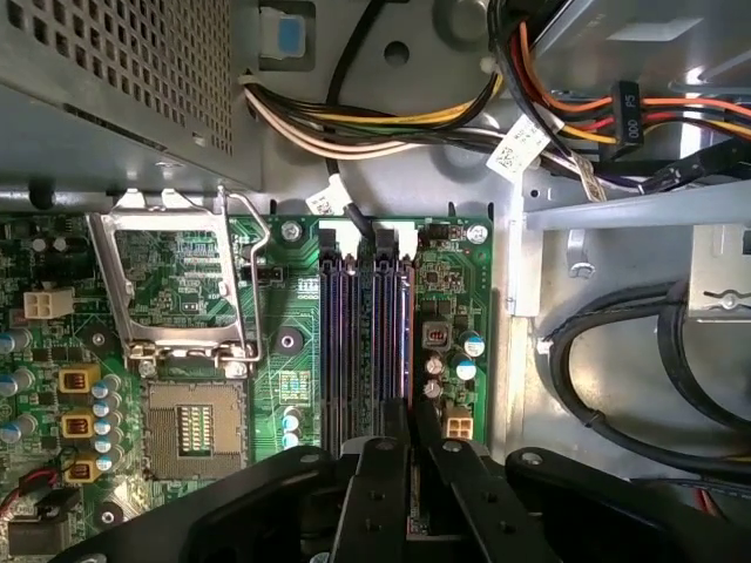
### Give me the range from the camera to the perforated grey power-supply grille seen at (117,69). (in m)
0.078 metres.

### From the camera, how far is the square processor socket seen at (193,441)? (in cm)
18.8 centimetres.

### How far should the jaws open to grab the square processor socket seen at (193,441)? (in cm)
3.8 centimetres.

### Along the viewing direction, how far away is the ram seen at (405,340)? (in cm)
16.8 centimetres.

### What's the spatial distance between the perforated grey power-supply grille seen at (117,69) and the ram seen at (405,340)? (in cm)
11.9 centimetres.

